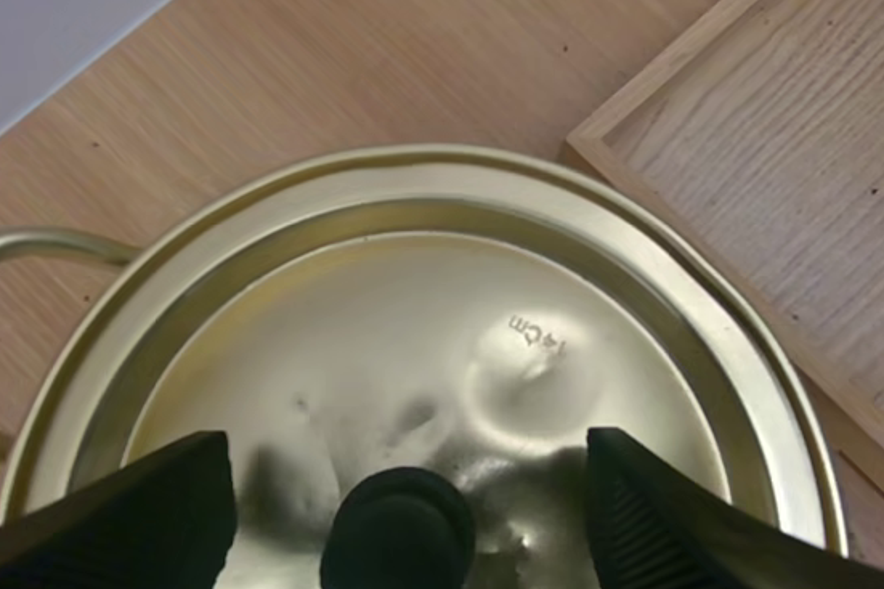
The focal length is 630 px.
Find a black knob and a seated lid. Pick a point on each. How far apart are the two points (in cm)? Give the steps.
Black knob: pixel (398, 554), depth ≈ 10.0 cm
Seated lid: pixel (432, 318), depth ≈ 13.8 cm
Gap in the image plane ≈ 3.6 cm
Depth gap = 13.8 - 10.0 = 3.8 cm
Straight-line distance = √(gap in the image plane² + depth gap²) = √(3.6² + 3.8²) = 5.2 cm
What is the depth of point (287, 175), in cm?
14.0
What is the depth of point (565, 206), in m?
0.139
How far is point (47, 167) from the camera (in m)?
0.222
